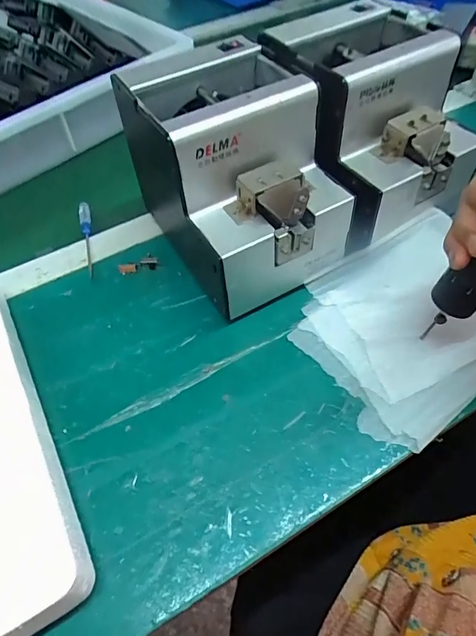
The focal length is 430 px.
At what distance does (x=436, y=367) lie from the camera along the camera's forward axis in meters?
0.33

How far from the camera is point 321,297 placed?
38.1 cm

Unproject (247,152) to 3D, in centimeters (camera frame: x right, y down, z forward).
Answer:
(0.7, -12.5, 32.5)

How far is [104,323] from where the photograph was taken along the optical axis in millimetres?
381

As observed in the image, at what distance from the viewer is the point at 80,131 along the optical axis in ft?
1.71

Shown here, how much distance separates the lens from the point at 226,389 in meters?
0.34

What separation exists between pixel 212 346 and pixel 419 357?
0.547 ft

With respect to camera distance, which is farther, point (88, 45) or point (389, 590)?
point (88, 45)

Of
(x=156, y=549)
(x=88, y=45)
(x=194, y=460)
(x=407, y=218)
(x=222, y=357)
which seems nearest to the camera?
(x=156, y=549)

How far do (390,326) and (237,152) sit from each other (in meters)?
0.19

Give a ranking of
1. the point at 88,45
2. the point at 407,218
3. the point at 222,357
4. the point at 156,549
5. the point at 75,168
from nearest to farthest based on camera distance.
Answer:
the point at 156,549 → the point at 222,357 → the point at 407,218 → the point at 88,45 → the point at 75,168

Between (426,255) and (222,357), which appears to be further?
(426,255)

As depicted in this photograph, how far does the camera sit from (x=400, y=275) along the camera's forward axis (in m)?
0.39

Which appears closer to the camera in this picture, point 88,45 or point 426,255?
point 426,255

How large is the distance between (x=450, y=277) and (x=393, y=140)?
0.449 feet

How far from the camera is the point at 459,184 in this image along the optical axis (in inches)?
16.19

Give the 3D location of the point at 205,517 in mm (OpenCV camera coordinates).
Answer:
(-22, 132, 284)

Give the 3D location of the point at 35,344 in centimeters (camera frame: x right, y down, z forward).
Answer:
(-17.3, 2.3, 36.6)

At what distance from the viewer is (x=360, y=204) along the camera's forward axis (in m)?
0.37

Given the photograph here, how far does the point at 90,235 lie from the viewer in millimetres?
448

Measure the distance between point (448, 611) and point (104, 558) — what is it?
0.21 metres

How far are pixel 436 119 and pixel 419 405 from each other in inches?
9.62

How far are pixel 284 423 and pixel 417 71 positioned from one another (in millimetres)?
321
